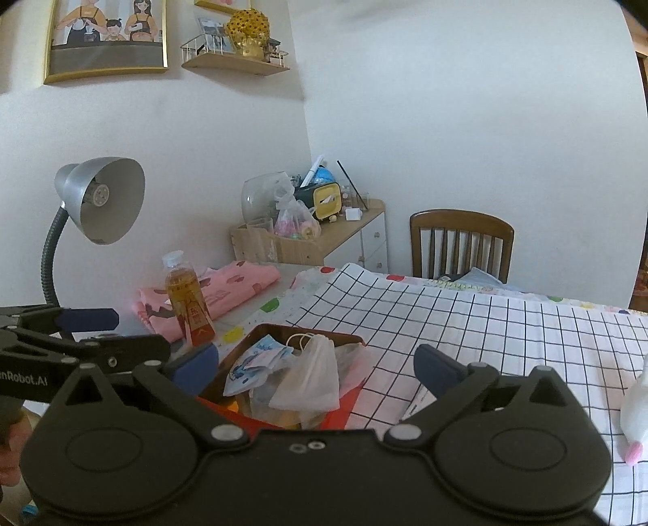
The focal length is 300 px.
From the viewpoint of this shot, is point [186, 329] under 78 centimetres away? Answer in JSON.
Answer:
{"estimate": true}
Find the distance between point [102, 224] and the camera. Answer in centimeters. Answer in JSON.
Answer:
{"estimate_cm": 37.7}
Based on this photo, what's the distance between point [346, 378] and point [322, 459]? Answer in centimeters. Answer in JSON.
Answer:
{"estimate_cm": 30.9}
